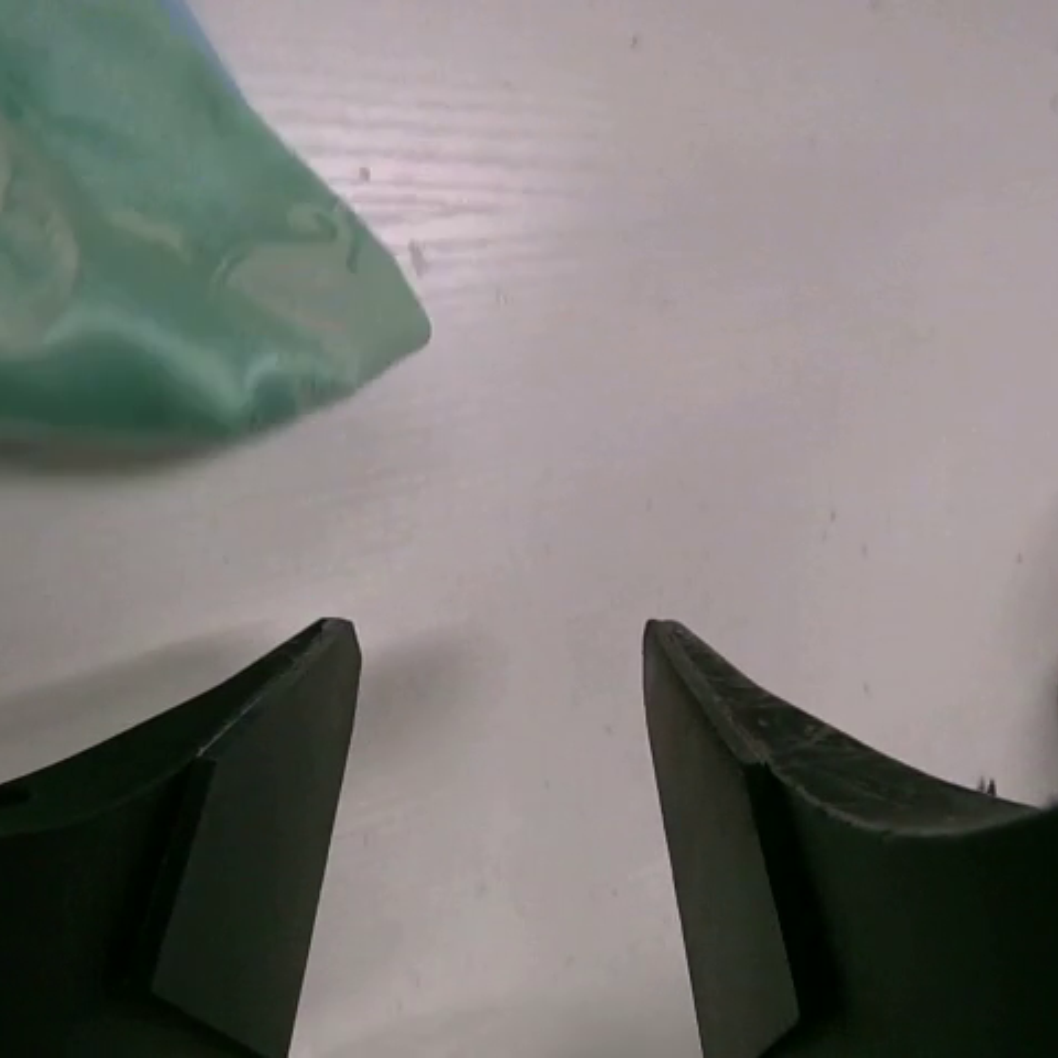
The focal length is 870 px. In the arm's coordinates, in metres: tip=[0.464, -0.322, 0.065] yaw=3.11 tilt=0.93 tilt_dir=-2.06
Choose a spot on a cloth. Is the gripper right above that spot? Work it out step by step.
Cloth: pixel (73, 247)
Where the gripper would land: (418, 608)
Gap right in the image ≈ -0.061 m
Gap up in the image ≈ 0.062 m
Image right, in the arm's axes = (cos(yaw), sin(yaw)) = (cos(3.11), sin(3.11)) = (-1.000, 0.032)
Image up, in the arm's axes = (-sin(yaw), cos(yaw)) = (-0.032, -1.000)
Move = gap right × image right + gap up × image up = -0.061 × (-1.000, 0.032) + 0.062 × (-0.032, -1.000) = (0.059, -0.064) m
New position = tip + move = (0.464, -0.322) + (0.059, -0.064) = (0.523, -0.386) m
Distance to move = √(0.059² + (-0.064)²) = 0.087 m
Lined up (within 0.02 m)? 0.087 ≥ 0.02, so no
